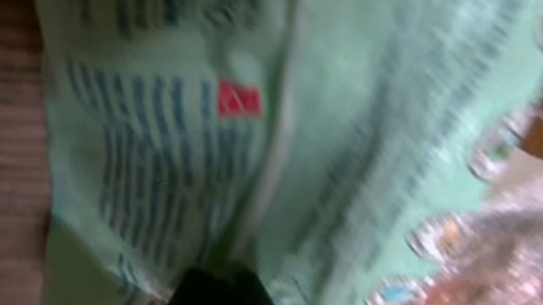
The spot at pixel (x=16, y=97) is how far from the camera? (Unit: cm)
The z-distance from the camera to the spot at pixel (x=16, y=97) is 9.0 cm.
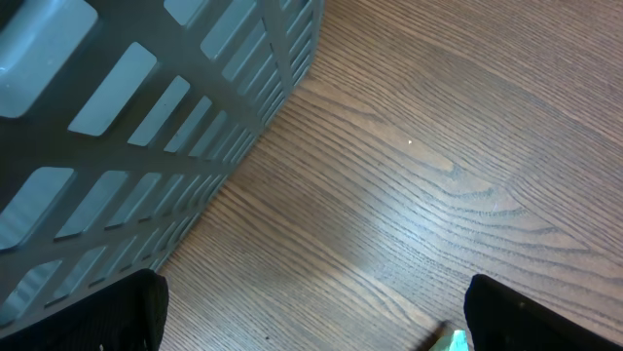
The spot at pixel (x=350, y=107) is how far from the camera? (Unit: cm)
The z-distance from the camera to the spot at pixel (x=350, y=107) is 28.5 cm.
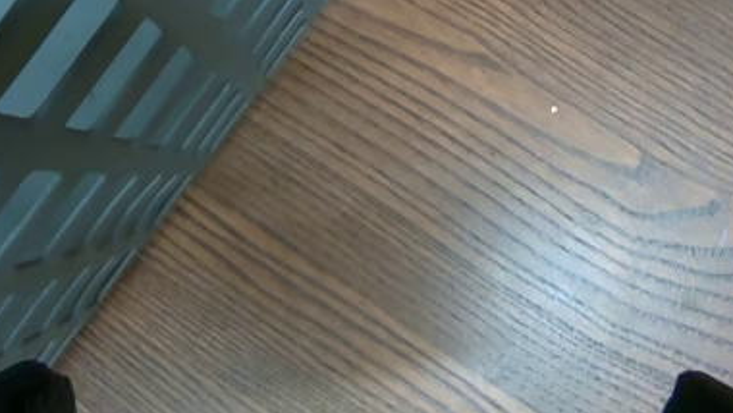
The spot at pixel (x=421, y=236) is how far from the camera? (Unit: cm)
The z-distance from the camera to the spot at pixel (x=421, y=236) is 28.3 cm.
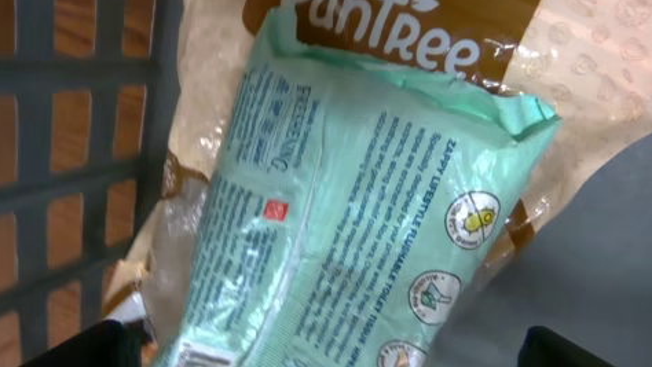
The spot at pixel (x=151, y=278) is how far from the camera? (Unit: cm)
The z-distance from the camera to the spot at pixel (x=151, y=278) is 17.1 cm.
